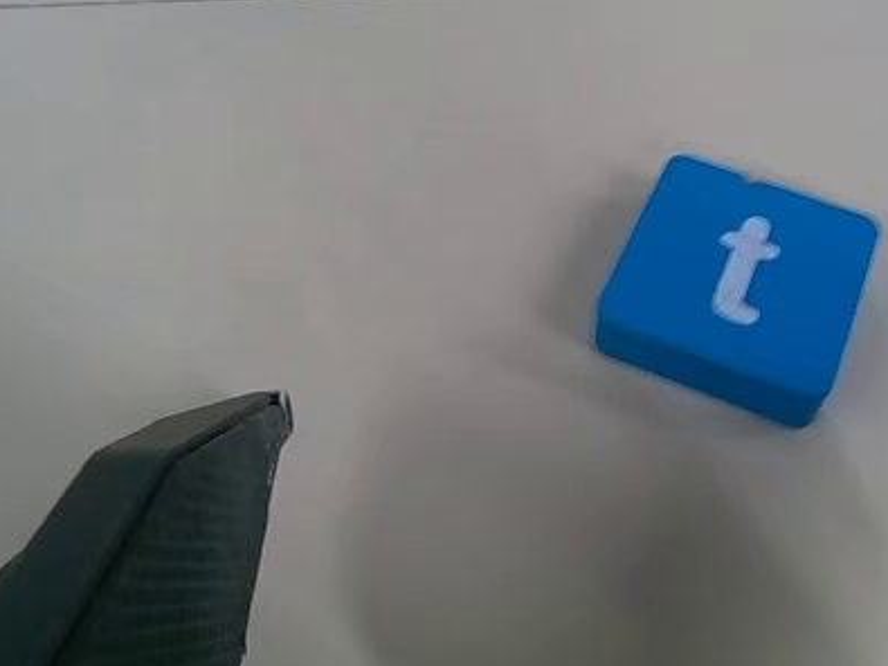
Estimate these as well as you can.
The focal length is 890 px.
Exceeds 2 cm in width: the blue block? Yes.
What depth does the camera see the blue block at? 12.9 cm.
